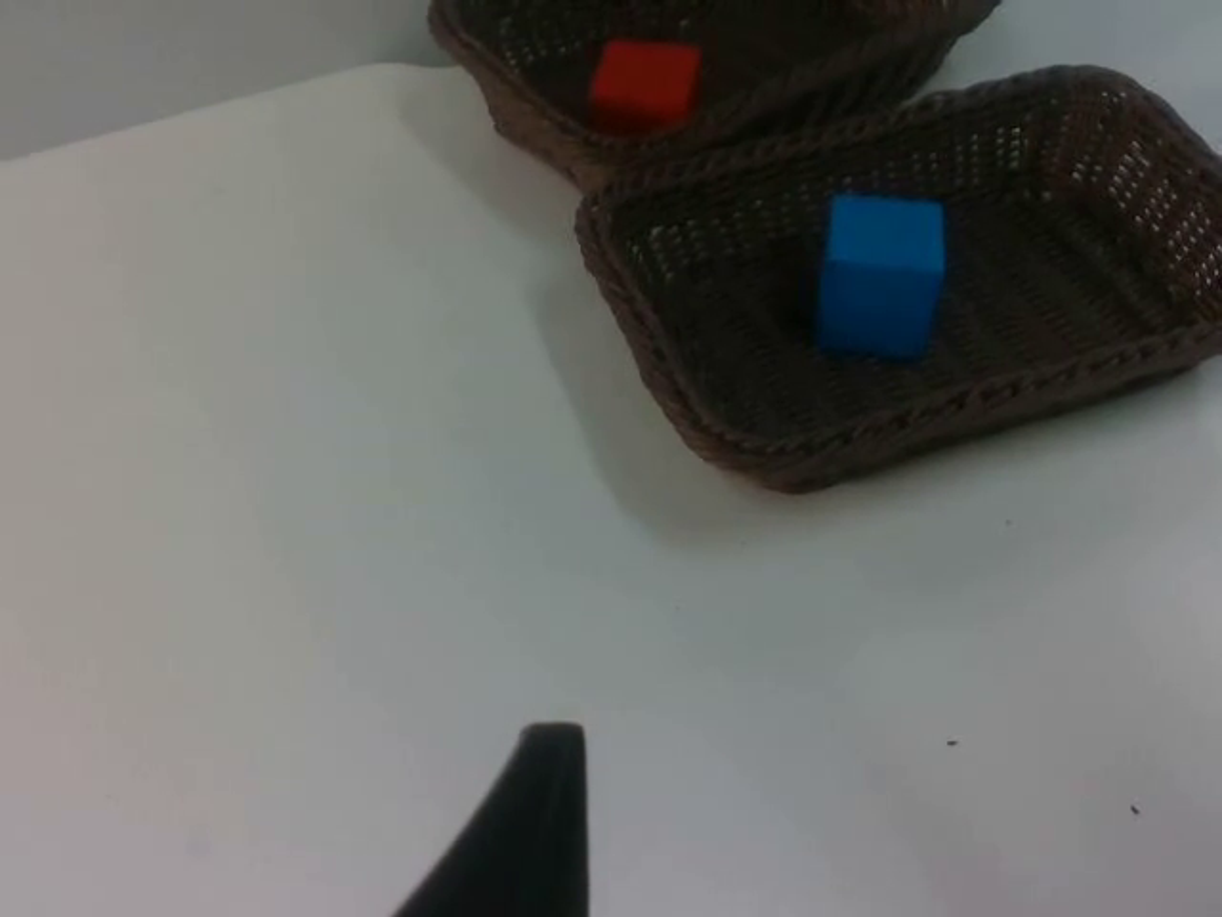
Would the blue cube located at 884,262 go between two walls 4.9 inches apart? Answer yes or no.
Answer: Yes
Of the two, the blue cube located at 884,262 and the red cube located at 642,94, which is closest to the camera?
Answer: The closer one is the blue cube.
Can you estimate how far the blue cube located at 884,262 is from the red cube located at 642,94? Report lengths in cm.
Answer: approx 16.7 centimetres
